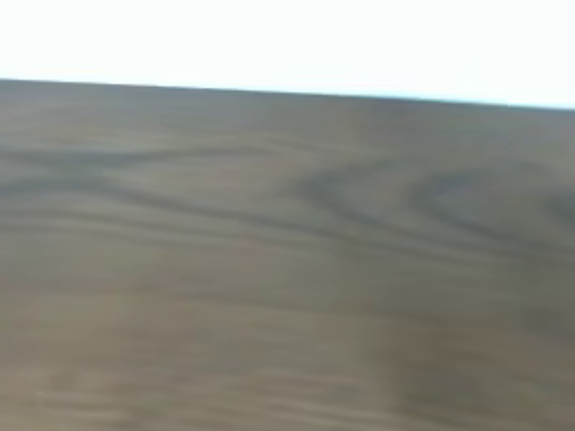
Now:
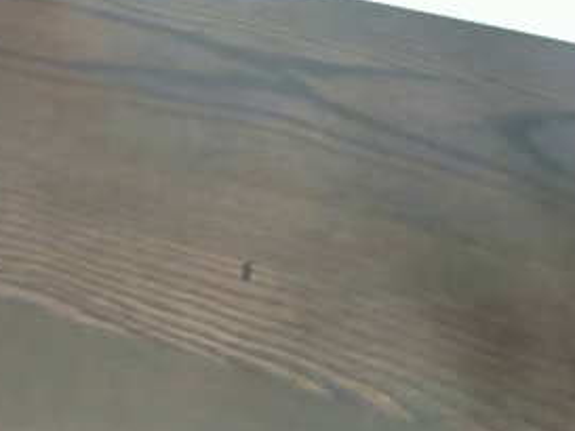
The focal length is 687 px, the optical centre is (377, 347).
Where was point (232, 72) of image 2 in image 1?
[26, 178]
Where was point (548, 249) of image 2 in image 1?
[364, 300]
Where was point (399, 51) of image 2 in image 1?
[192, 130]
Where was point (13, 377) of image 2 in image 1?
out of view
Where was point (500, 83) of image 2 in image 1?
[295, 145]
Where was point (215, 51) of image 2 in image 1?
[6, 159]
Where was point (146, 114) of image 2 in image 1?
out of view
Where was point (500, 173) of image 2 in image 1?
[307, 234]
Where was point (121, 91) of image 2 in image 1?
out of view
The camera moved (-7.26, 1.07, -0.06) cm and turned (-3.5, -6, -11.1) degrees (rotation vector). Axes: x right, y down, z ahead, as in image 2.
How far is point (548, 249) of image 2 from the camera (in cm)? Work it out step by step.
In image 1: (364, 300)
Lens distortion: small
With the camera's turn undone = (364, 300) rotated by (3.5, 6, 11.1) degrees = (449, 263)
Shift in x = 449 - 548 = -99 px
Pixels from centre = 449 - 377 = 72 px
Depth = (focal length * move right - pixels from centre * move ahead) / shift = (687 * (-7.26) - 72 * (-0.06)) / (-99) = (-4987.62 - (-4.32)) / (-99) = -4983.3 / (-99) = 50.3 cm
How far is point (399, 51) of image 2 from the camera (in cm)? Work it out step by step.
In image 1: (192, 130)
Lens distortion: small
With the camera's turn undone = (192, 130) rotated by (3.5, 6, 11.1) degrees = (313, 63)
Shift in x = 313 - 399 = -86 px
Pixels from centre = 313 - 377 = -64 px
Depth = (focal length * move right - pixels from centre * move ahead) / shift = (687 * (-7.26) - (-64) * (-0.06)) / (-86) = (-4987.62 - 3.84) / (-86) = -4991.46 / (-86) = 58.0 cm
